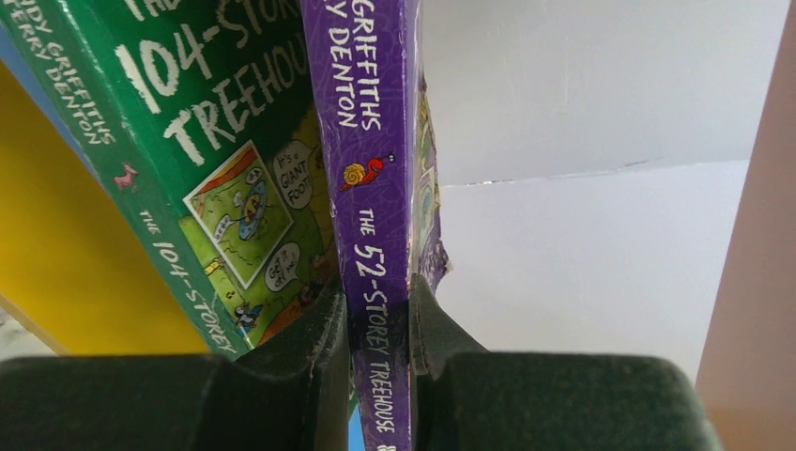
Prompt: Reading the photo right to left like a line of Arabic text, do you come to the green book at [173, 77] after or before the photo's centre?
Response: after

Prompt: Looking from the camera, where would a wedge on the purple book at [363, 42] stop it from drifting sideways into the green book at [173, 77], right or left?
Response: left

